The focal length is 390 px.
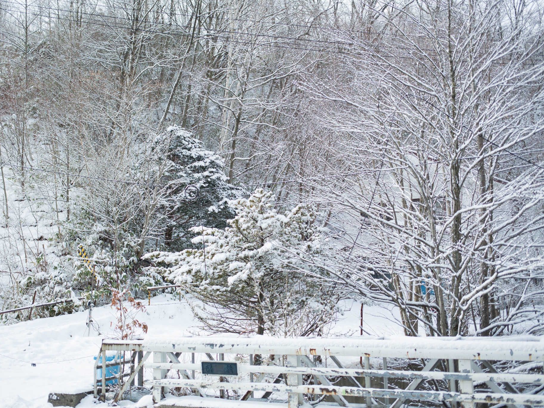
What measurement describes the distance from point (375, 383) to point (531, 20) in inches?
281

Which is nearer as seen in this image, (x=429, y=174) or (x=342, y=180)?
(x=429, y=174)

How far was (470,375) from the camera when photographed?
156 inches

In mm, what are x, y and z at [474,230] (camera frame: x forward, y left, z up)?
(7296, -3735, -485)

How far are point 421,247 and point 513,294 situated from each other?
2.19m

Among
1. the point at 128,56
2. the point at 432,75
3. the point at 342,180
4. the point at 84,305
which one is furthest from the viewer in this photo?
the point at 128,56

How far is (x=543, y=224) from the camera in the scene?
610 cm

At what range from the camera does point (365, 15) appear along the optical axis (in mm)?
9058

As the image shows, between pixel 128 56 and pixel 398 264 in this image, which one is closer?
pixel 398 264

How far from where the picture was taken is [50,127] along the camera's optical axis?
60.3 ft

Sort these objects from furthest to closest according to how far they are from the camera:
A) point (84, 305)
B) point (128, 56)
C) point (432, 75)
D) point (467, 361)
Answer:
point (128, 56) → point (84, 305) → point (432, 75) → point (467, 361)

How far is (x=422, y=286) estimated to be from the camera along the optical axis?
511 inches

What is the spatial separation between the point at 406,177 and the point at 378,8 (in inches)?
148

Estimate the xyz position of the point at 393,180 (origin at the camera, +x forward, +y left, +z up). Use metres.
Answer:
(8.13, -2.50, 0.48)

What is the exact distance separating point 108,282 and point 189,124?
12781mm

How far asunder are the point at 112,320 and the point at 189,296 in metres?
3.36

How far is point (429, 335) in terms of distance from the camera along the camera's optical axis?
7.84 metres

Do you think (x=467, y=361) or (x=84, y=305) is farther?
(x=84, y=305)

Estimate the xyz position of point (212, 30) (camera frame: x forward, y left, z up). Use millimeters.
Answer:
(16875, 2567, 7485)

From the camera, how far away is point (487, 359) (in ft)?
13.3

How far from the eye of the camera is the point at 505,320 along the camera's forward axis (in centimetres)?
666

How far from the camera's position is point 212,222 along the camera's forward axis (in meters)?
17.1

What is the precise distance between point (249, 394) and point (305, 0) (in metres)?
20.4
